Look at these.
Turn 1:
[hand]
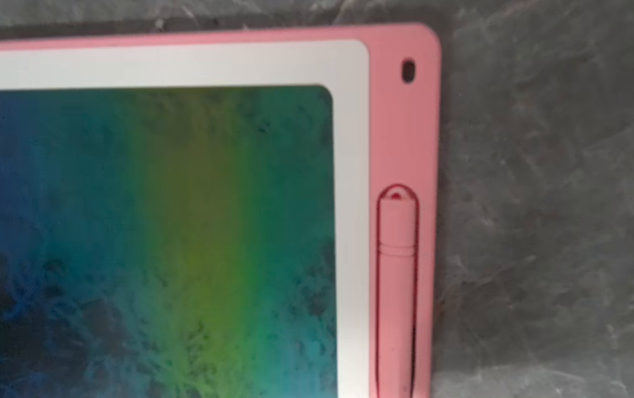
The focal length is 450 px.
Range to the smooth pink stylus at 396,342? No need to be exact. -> 11cm
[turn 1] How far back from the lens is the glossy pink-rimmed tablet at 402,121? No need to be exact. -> 10cm
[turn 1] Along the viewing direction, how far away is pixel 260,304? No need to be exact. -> 12cm
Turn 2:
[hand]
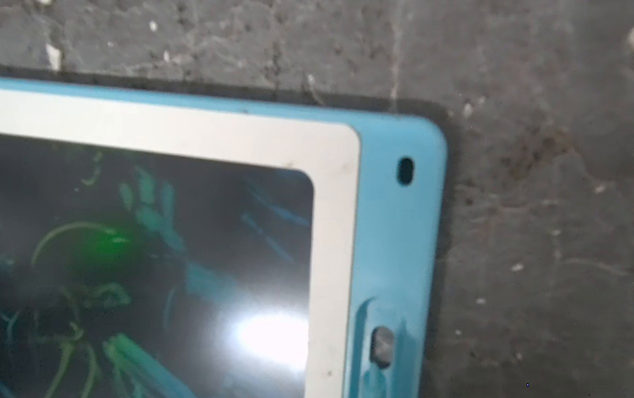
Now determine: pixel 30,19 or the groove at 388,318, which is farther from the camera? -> pixel 30,19
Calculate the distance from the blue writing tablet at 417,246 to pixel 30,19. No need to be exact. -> 10cm
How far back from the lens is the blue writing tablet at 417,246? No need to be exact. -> 8cm
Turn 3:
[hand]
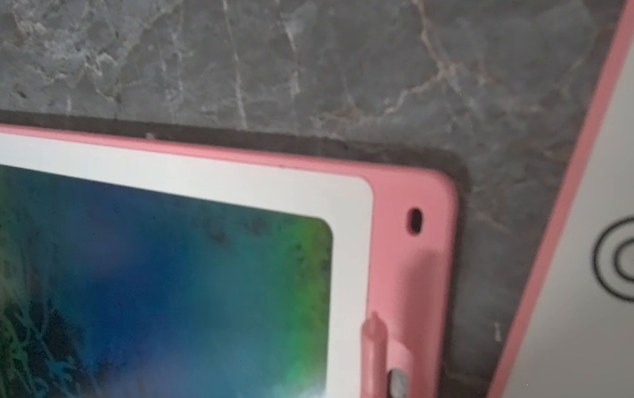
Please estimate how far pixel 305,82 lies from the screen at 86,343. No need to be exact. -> 10cm
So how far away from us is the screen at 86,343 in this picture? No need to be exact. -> 14cm
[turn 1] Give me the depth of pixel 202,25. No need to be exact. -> 12cm
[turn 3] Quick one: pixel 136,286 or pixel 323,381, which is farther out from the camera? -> pixel 136,286
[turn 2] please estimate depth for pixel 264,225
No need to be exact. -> 10cm
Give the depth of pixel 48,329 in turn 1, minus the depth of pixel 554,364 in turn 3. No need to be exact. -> 7cm
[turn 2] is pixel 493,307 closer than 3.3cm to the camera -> nope
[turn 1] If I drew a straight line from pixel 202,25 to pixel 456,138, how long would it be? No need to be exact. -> 7cm
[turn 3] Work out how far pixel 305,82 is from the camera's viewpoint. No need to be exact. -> 10cm
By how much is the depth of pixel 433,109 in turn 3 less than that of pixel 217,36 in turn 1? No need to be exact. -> 3cm
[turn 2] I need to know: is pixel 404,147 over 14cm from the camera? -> nope
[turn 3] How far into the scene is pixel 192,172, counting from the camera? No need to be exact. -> 11cm
